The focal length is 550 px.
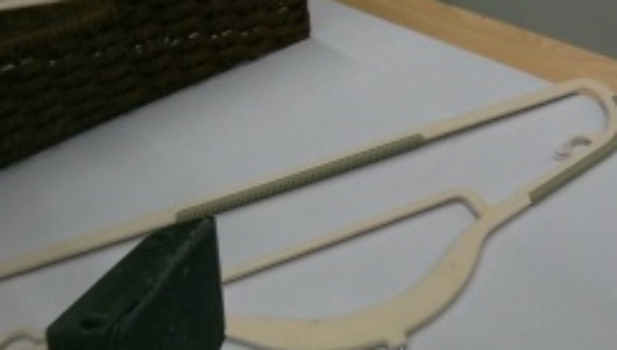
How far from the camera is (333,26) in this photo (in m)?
0.472

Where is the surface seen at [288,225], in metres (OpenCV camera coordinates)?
(-0.010, 0.027, 0.288)

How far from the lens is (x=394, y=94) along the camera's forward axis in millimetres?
375

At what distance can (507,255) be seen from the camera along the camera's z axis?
0.823ft

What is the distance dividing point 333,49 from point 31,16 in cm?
20.7

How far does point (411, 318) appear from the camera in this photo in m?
0.229

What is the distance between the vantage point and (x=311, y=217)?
0.291 m

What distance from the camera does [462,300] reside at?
234mm

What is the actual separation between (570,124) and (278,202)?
0.184 meters

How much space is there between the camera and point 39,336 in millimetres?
252

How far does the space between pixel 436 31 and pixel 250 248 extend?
0.296 meters

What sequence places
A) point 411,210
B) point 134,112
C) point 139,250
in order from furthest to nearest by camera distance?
point 134,112
point 411,210
point 139,250

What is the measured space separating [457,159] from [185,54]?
206 millimetres

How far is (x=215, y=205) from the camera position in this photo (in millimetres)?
303

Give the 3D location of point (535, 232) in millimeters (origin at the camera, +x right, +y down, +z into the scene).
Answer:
(113, 29, 258)

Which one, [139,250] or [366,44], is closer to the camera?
[139,250]

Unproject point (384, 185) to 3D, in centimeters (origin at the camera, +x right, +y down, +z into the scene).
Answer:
(4.3, 0.6, 30.3)

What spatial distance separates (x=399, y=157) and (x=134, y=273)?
25.4 centimetres

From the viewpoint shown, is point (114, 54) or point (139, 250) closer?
point (139, 250)

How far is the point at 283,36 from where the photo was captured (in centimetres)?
44.3

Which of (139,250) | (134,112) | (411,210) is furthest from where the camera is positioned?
(134,112)

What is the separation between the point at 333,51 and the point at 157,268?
373mm
